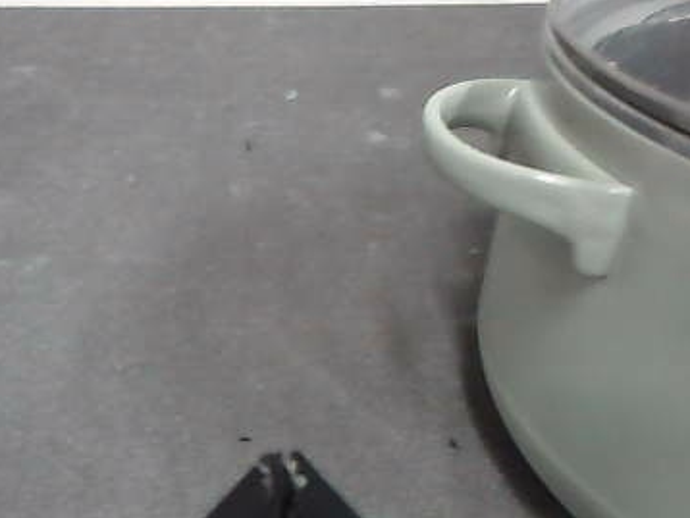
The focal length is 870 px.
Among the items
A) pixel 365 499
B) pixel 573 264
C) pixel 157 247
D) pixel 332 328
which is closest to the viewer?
pixel 573 264

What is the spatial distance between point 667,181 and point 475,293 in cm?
18.9

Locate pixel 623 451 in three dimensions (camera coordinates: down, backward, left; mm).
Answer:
(50, -231, -72)

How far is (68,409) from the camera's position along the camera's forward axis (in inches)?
12.30

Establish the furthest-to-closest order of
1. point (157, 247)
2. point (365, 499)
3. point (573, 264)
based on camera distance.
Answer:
point (157, 247) → point (365, 499) → point (573, 264)

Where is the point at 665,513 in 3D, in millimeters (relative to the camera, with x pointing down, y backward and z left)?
(65, -227, -81)

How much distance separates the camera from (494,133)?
268 millimetres

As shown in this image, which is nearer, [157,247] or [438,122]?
[438,122]

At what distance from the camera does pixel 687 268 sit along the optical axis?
202 mm

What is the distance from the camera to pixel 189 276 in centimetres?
39.0

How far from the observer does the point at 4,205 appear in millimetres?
441

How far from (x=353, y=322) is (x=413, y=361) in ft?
0.110

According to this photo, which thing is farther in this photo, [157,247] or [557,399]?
[157,247]

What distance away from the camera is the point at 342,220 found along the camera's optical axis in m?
0.437

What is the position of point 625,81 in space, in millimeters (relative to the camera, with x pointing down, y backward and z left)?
(-41, -211, -64)

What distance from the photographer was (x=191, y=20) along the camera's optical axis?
70.9 cm

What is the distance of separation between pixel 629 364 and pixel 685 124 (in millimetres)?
61

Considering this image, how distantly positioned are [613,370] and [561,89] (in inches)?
2.89

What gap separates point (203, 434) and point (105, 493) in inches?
1.63

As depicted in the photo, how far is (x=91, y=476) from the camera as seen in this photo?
0.285 m

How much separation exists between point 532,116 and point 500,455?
4.74 inches

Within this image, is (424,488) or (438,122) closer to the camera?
(438,122)

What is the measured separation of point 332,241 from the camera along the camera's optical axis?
420mm
